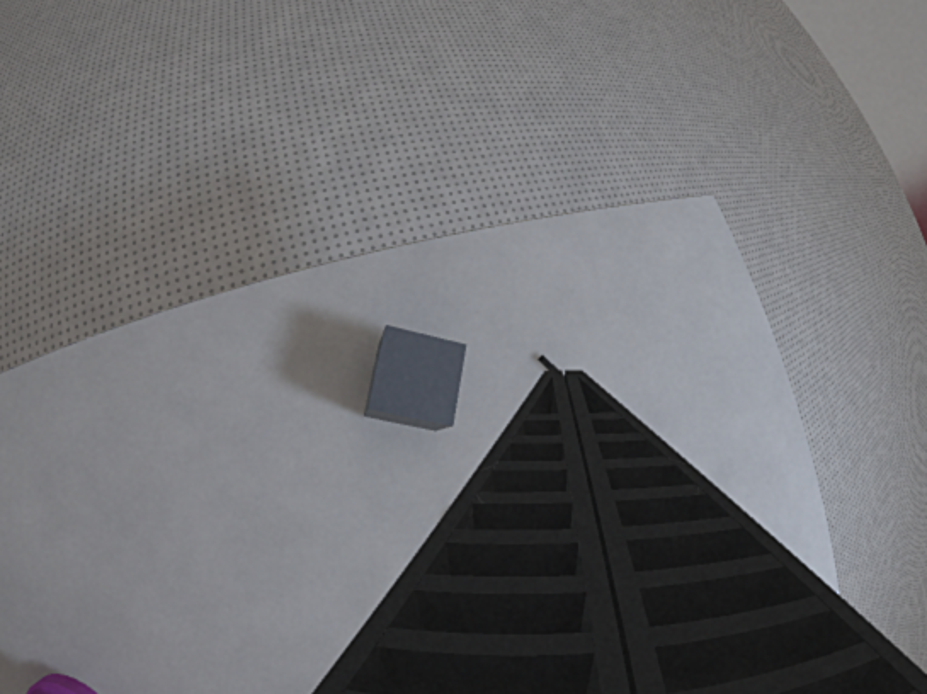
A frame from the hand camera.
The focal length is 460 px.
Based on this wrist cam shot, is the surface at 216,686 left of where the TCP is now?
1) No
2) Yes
2)
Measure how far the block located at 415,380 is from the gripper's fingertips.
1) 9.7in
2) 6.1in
2)
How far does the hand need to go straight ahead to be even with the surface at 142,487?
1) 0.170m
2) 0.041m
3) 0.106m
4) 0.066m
4)
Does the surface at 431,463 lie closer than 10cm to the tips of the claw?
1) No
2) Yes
1)
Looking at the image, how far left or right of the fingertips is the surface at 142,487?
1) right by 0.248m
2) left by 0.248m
2)
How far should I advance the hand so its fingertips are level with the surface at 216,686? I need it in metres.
0.006m
